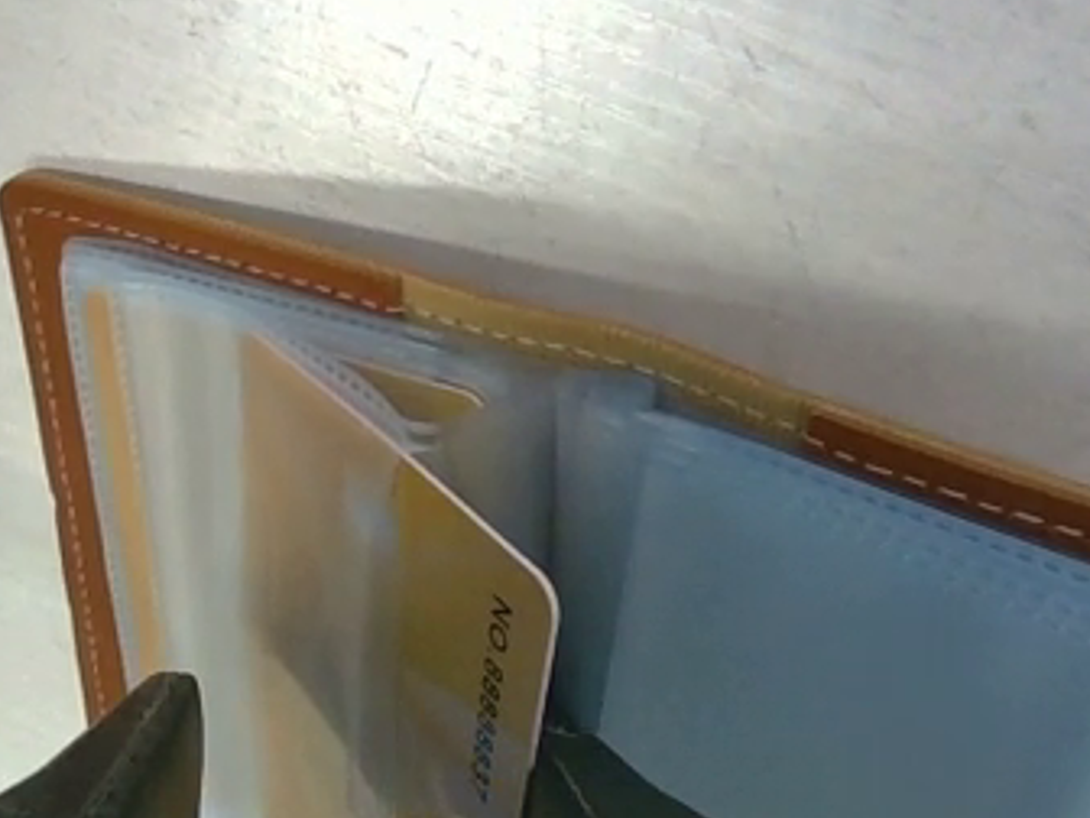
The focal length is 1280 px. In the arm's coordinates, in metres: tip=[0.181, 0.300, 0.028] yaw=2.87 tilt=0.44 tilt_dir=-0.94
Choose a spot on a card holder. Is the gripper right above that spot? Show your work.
Card holder: pixel (1004, 699)
Spot straight below the gripper: (350, 685)
Offset right in the image ≈ 0.069 m
Offset up in the image ≈ 0.013 m
Image right, in the arm's axes = (cos(yaw), sin(yaw)) = (cos(2.87), sin(2.87)) = (-0.963, 0.268)
Image up, in the arm's axes = (-sin(yaw), cos(yaw)) = (-0.268, -0.963)
Move = offset right × image right + offset up × image up = 0.069 × (-0.963, 0.268) + 0.013 × (-0.268, -0.963) = (-0.070, 0.006) m
Target = tip + move = (0.181, 0.300) + (-0.070, 0.006) = (0.111, 0.306) m
Length of the move = √((-0.070)² + 0.006²) = 0.070 m
Lined up (within 0.02 m)? 0.070 ≥ 0.02, so no
